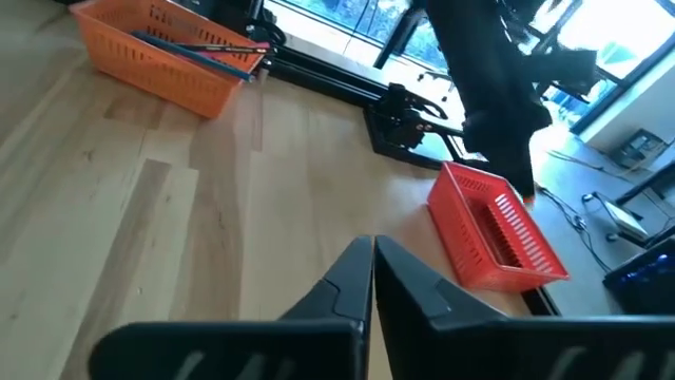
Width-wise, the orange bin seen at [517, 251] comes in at 15.9 centimetres.
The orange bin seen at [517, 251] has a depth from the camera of 41.0 centimetres.
